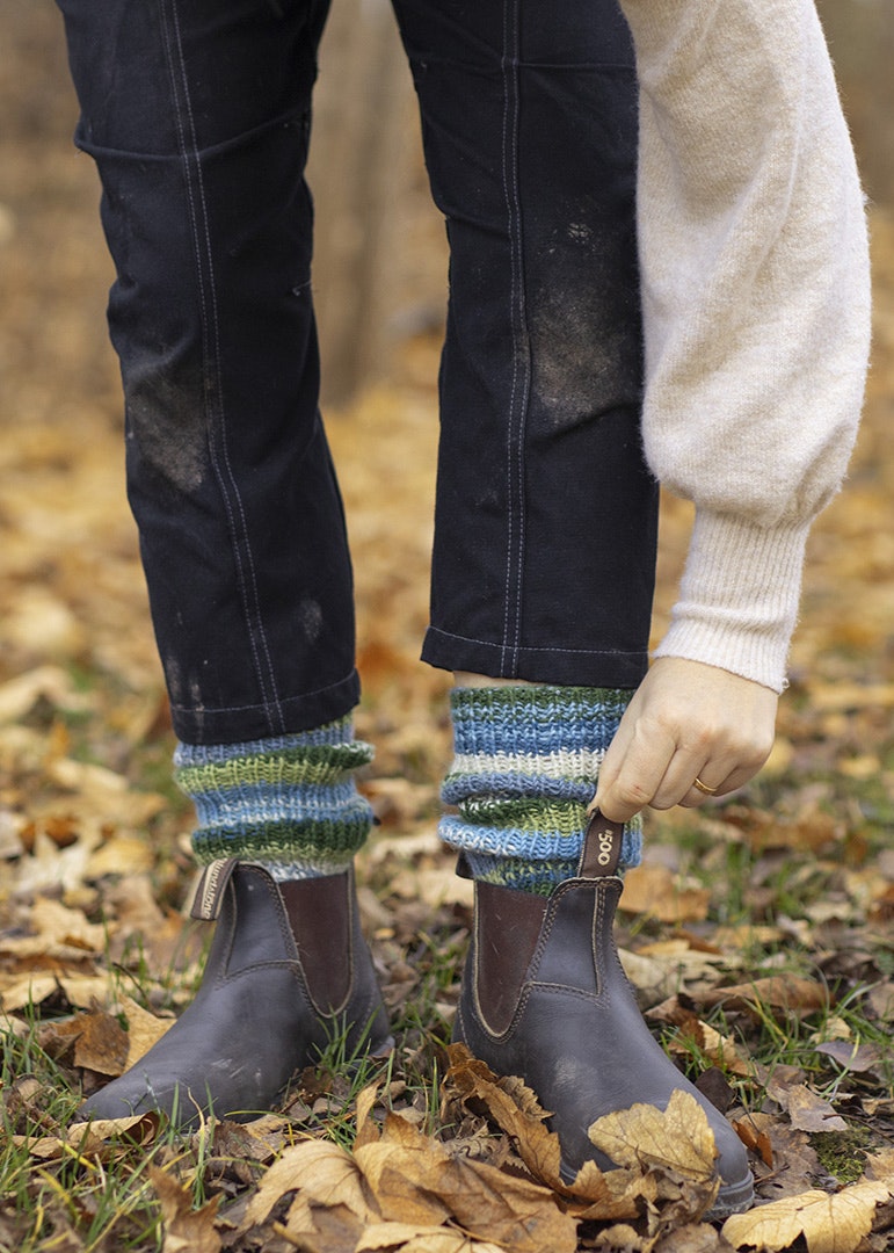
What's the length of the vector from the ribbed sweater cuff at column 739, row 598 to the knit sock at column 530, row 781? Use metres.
0.166
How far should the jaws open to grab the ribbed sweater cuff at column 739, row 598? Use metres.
0.086
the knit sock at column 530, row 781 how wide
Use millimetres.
116
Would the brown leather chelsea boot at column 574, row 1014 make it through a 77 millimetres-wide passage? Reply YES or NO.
NO
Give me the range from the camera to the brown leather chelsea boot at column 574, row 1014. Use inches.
47.4
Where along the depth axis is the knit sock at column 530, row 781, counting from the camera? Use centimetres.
119.6
